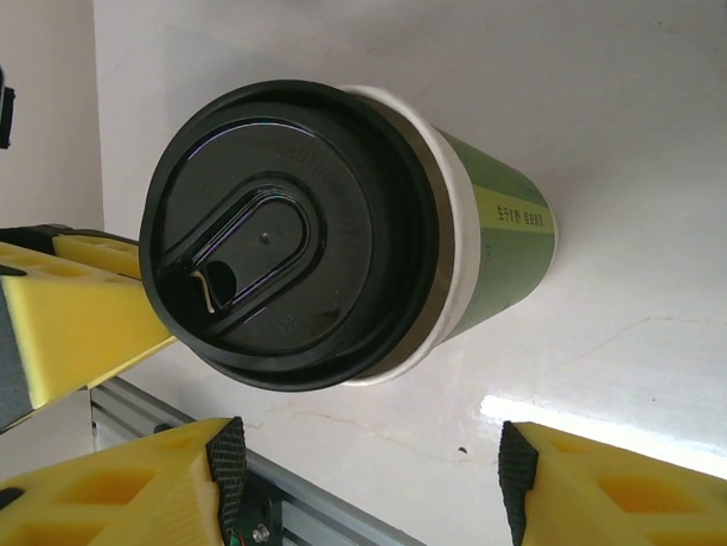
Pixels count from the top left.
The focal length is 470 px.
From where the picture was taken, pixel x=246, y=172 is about 11.2 cm away.
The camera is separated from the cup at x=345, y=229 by 10.6 cm.
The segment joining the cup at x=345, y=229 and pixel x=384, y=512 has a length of 23.5 cm.
